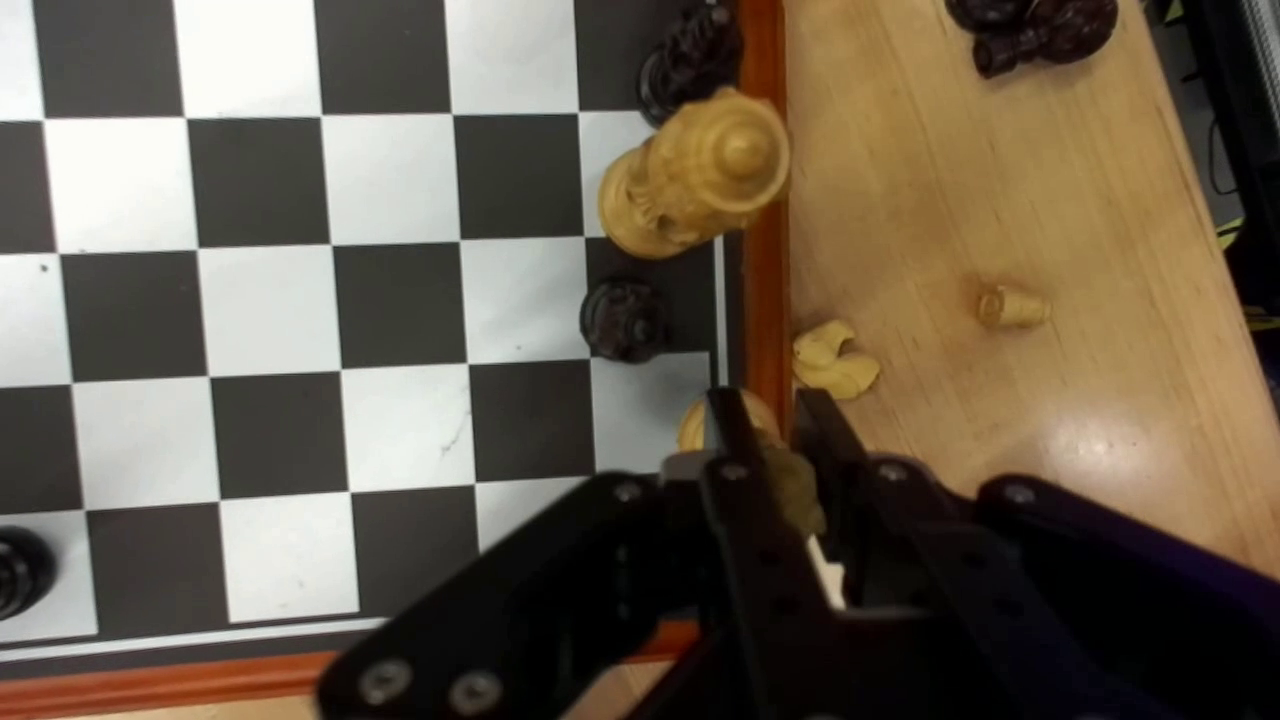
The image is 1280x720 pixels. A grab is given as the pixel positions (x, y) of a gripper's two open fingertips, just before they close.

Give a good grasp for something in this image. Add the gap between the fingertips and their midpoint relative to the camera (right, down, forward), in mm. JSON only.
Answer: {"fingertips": [[1004, 354], [1009, 260]], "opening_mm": 35, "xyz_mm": [137, -20, 276]}

